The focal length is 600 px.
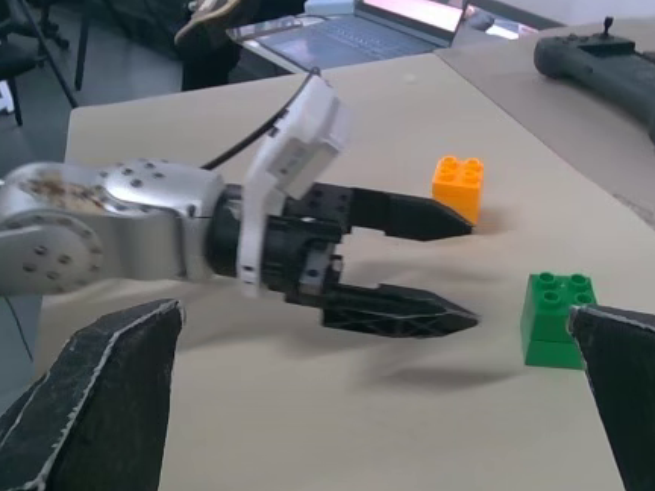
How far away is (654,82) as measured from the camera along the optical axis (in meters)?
0.51

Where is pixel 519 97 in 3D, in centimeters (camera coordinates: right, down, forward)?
(18.1, -13.9, 56.7)

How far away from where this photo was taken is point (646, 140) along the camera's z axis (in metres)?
0.48

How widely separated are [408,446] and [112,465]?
0.22m

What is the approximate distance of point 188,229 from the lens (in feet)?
0.98

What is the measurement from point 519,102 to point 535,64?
7.5 cm

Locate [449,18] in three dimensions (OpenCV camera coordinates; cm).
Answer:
(21.7, -40.1, 106.5)

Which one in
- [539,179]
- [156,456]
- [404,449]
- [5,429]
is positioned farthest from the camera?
[539,179]

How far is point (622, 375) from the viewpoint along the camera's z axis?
3.42 inches

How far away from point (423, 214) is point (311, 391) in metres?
0.11

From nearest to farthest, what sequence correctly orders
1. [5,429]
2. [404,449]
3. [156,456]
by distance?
[5,429], [156,456], [404,449]

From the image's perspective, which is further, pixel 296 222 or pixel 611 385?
pixel 296 222

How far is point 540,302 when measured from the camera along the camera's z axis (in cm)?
28.8

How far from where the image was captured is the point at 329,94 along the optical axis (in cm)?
27.6

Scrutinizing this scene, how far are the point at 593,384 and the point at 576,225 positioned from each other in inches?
12.78

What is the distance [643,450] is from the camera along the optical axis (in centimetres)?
8.2

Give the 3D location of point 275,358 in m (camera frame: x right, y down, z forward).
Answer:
(-0.027, 0.060, 0.317)

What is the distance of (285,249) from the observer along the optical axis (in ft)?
0.95

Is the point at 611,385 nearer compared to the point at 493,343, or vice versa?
the point at 611,385

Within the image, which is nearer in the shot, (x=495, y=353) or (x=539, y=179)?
(x=495, y=353)

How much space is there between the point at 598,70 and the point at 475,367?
1.187 feet

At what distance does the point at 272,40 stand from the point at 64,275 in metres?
0.96

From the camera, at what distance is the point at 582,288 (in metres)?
0.29
